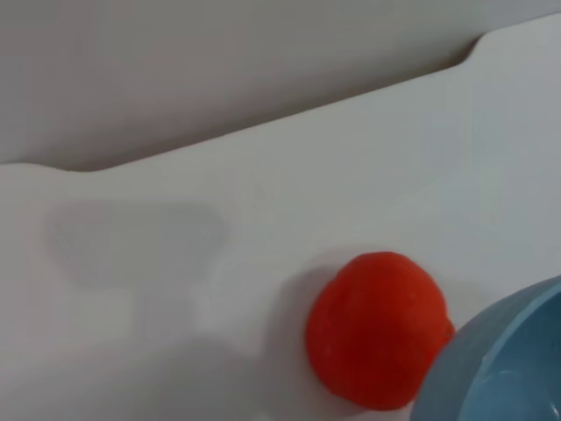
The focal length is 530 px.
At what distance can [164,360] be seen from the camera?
0.963 ft

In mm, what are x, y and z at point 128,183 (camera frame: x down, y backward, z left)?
(-18, -336, 92)

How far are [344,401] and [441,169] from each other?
0.182 m

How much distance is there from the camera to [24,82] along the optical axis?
284 mm

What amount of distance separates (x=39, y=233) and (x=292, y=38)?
0.652ft

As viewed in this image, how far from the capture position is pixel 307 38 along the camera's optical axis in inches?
14.12

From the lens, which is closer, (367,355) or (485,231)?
(367,355)

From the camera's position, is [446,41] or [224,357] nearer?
[224,357]

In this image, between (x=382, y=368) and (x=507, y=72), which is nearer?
(x=382, y=368)

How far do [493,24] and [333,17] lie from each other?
183 millimetres

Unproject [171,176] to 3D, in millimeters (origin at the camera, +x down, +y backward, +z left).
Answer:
(-23, -345, 67)

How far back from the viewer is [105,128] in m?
0.346

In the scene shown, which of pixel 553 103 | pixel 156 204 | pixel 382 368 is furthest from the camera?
pixel 553 103

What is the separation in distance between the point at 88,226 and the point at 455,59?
34.7 centimetres

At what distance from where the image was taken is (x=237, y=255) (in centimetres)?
32.9

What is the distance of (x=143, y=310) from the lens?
304 millimetres

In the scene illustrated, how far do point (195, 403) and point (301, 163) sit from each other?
0.557 feet

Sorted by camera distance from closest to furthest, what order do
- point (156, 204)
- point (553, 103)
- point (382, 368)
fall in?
point (382, 368)
point (156, 204)
point (553, 103)

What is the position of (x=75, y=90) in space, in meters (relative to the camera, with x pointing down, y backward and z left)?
(-0.069, -0.306, 0.113)

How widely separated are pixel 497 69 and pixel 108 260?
346mm

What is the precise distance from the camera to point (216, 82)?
0.357 meters

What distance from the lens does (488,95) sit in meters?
0.433

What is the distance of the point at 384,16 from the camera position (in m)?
0.376
